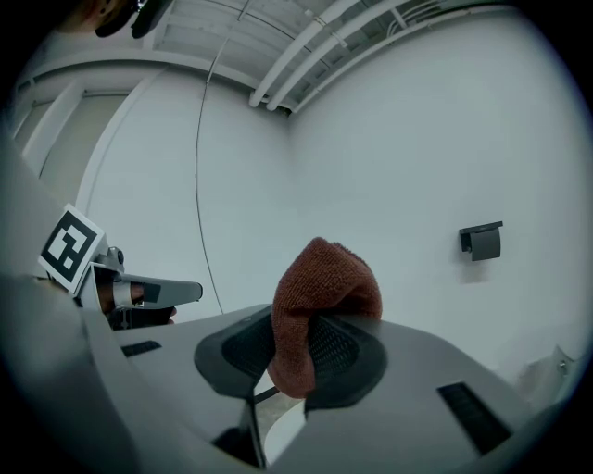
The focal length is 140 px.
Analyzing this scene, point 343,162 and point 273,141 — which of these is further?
point 273,141

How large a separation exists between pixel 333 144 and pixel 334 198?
0.435 meters

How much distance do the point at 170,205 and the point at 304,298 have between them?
0.915 m

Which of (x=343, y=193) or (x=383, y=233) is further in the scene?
(x=343, y=193)

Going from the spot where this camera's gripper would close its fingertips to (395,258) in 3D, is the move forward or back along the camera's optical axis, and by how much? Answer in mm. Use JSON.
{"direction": "forward", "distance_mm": 533}

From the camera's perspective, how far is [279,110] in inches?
54.17

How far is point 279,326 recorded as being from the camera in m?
0.082

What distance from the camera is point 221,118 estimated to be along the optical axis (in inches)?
35.22

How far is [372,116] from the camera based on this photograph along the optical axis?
69.3 cm

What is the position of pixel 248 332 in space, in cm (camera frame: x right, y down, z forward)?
(-2.5, 5.3, 6.4)

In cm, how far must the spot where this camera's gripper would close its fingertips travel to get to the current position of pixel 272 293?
92.2

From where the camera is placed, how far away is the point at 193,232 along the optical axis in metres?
0.688

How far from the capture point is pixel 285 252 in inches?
42.55

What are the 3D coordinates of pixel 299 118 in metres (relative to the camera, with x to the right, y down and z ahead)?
(0.044, -1.249, 1.259)

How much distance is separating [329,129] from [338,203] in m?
0.652

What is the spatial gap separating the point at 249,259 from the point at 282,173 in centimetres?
81.0

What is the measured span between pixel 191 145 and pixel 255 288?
3.504 feet

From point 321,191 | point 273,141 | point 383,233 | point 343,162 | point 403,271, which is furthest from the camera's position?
point 273,141

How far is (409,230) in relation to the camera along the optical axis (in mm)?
590

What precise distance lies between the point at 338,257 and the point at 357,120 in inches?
45.37

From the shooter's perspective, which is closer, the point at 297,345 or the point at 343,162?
the point at 297,345

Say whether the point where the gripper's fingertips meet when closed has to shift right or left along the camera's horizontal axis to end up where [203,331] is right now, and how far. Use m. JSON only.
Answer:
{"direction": "left", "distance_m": 0.037}

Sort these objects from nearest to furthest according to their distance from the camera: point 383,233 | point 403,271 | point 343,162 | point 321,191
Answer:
1. point 403,271
2. point 383,233
3. point 343,162
4. point 321,191

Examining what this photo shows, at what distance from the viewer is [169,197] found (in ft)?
2.036

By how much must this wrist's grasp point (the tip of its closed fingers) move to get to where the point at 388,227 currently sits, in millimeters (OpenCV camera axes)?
(508, -91, 565)

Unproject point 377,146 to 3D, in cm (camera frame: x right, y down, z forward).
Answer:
(49.7, -53.3, 69.6)

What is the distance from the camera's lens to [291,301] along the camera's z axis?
3.17 inches
